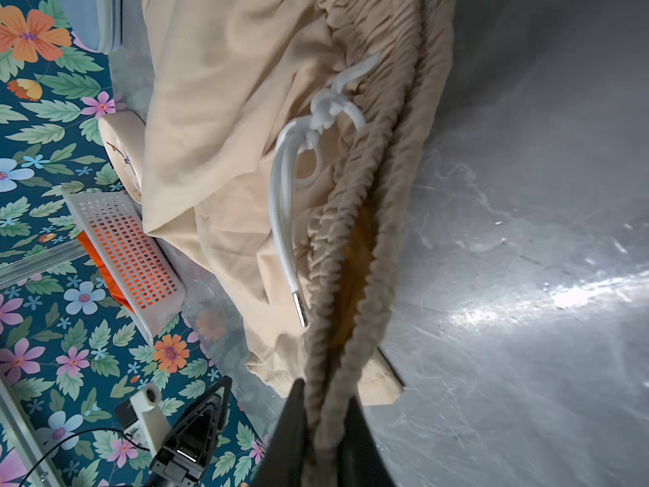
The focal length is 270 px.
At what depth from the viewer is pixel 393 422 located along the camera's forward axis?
265 millimetres

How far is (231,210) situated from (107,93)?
1.331ft

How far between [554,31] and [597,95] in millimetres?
25

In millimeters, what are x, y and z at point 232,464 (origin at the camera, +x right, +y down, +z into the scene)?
(-267, 600, 800)

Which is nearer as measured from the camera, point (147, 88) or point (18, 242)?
point (147, 88)

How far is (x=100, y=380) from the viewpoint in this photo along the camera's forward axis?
2.346ft

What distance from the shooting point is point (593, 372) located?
0.129 meters

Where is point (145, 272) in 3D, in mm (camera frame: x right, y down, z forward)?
(-383, 58, 575)

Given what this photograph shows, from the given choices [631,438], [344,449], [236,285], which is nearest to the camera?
[344,449]

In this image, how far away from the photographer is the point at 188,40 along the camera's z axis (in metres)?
0.142

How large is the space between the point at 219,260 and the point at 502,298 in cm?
23.9

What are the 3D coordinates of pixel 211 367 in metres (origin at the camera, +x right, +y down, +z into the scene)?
(-0.352, 0.361, 0.850)

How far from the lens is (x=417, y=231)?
0.521ft

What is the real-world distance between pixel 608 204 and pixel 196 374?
95.6cm

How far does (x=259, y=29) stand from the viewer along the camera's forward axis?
0.450 ft

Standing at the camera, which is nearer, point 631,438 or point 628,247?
point 628,247

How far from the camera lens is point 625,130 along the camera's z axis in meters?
0.090

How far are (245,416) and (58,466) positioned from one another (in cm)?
43.3

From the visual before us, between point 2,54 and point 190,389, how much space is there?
0.787 meters

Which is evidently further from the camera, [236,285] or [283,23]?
[236,285]

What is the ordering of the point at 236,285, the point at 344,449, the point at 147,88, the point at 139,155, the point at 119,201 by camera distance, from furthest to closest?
the point at 119,201 → the point at 139,155 → the point at 147,88 → the point at 236,285 → the point at 344,449

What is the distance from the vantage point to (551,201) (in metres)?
0.111

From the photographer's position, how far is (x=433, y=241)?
154mm
